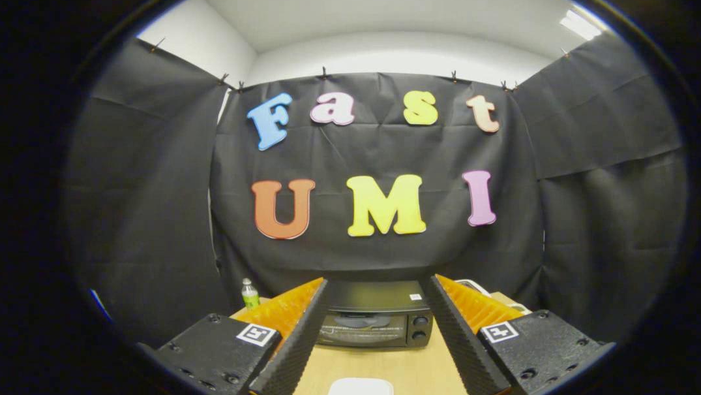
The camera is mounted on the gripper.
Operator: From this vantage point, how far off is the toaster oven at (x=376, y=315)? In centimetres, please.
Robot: Roughly 44.9 centimetres from the viewpoint.
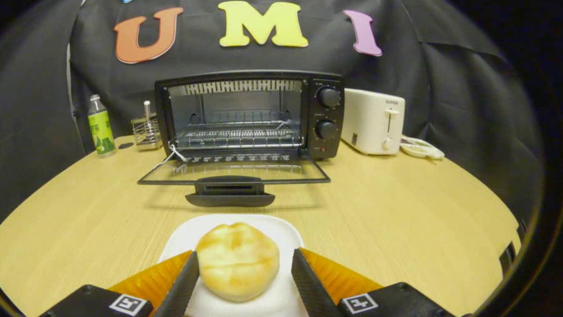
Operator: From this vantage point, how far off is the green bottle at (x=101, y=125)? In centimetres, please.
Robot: Roughly 38.4 centimetres from the viewpoint.
